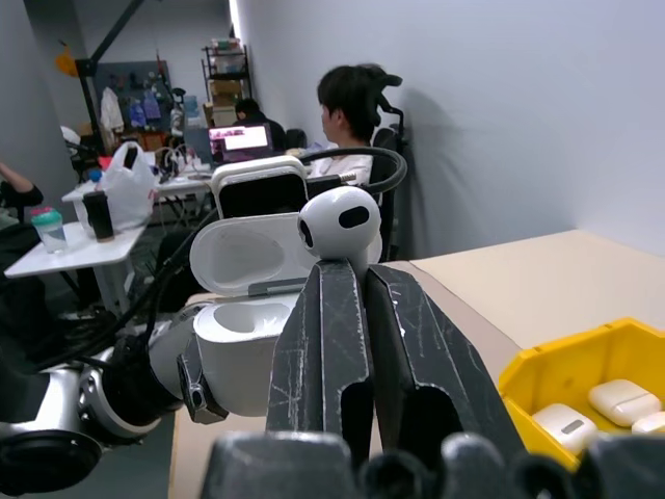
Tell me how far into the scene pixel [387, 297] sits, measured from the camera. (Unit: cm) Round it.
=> 8 cm.
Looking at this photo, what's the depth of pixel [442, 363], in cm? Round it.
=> 6 cm.
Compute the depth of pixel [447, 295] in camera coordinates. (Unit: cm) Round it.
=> 63 cm.
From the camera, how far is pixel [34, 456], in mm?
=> 262 mm.
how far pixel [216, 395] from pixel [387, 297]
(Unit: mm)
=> 109 mm.
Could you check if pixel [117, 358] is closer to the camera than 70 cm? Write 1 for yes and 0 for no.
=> 1
